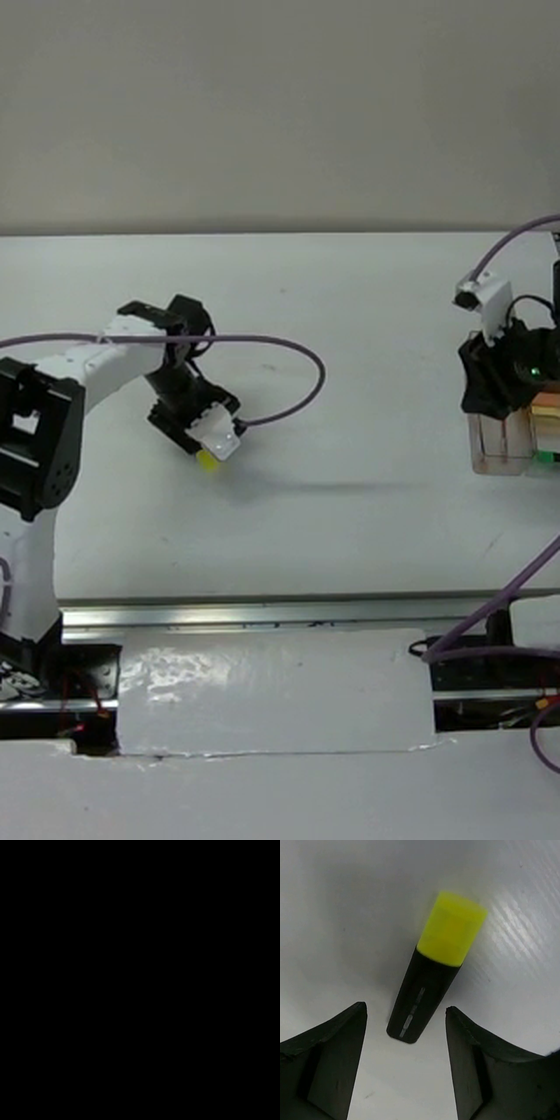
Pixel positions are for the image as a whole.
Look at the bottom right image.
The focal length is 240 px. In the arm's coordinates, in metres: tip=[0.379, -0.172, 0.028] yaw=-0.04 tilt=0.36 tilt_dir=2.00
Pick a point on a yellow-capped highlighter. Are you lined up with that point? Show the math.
Yellow-capped highlighter: pixel (430, 981)
Spot straight below the gripper: (405, 1008)
Offset right in the picture ≈ 0.015 m
Offset up in the picture ≈ 0.022 m
Picture right, in the arm's axes = (cos(yaw), sin(yaw)) = (cos(-0.04), sin(-0.04)) = (0.999, -0.040)
Picture up, in the arm's axes = (-sin(yaw), cos(yaw)) = (0.040, 0.999)
Move = offset right × picture right + offset up × picture up = 0.015 × (0.999, -0.040) + 0.022 × (0.040, 0.999) = (0.016, 0.021) m
Target = tip + move = (0.379, -0.172) + (0.016, 0.021) = (0.395, -0.151) m
Distance to move = √(0.016² + 0.021²) = 0.026 m
Lined up (within 0.02 m)? 0.026 ≥ 0.02, so no
